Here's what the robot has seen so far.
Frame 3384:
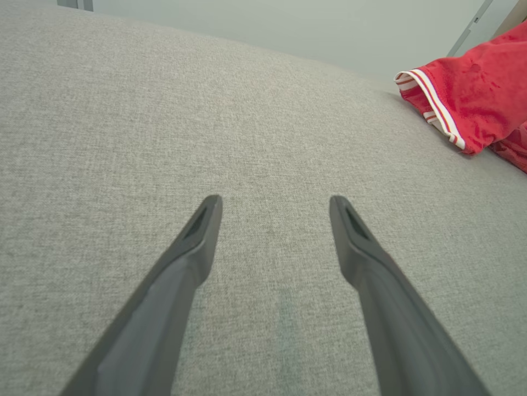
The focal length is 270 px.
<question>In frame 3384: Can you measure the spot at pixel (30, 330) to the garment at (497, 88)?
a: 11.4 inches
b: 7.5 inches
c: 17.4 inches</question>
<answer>c</answer>
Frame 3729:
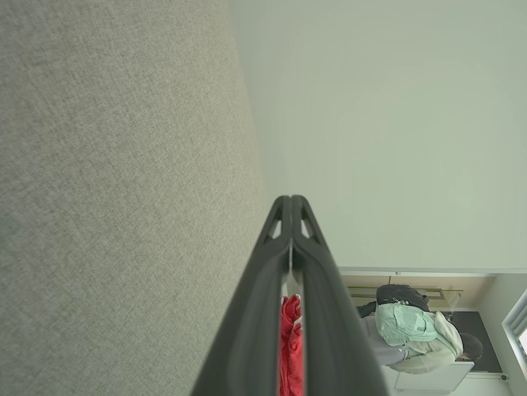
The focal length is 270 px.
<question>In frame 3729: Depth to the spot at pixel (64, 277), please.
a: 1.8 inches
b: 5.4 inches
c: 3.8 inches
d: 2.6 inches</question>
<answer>b</answer>
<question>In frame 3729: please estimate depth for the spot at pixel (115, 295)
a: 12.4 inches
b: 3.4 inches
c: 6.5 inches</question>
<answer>c</answer>
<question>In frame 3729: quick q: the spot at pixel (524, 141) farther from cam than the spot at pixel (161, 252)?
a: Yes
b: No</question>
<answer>a</answer>
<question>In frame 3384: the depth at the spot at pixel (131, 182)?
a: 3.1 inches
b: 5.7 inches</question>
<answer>b</answer>
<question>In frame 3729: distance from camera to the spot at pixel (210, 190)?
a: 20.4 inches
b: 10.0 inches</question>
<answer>b</answer>
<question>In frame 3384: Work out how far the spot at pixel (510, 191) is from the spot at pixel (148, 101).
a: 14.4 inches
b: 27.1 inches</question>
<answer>a</answer>
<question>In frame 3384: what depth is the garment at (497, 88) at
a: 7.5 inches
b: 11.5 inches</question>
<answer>b</answer>
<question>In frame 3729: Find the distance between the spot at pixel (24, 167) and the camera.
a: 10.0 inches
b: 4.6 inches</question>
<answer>b</answer>
